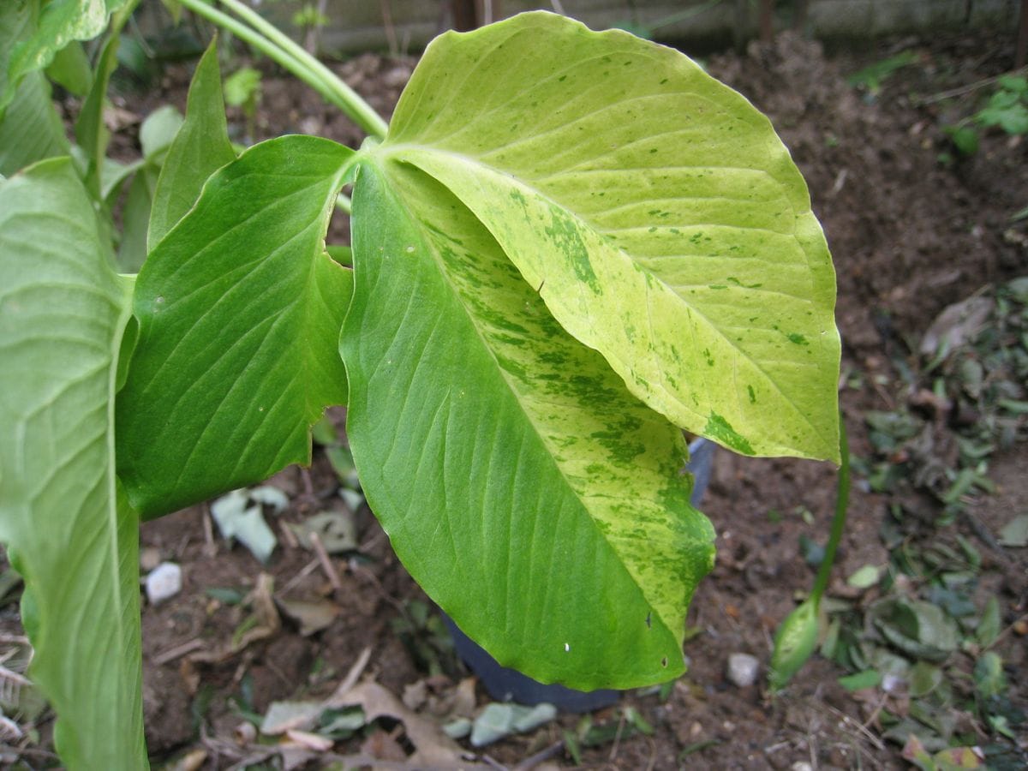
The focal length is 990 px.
In the depth comparison of the plant stem at (837,519) and the dark green leaf at (237,330), the closer one is the dark green leaf.
The distance separating the large variegated leaf at (510,451) and the plant stem at (837,519) is roughly 0.156 metres.
In camera coordinates, the large variegated leaf at (510,451) has a depth of 0.286 metres.
The real-world width of the large variegated leaf at (510,451) is close to 0.080 metres.
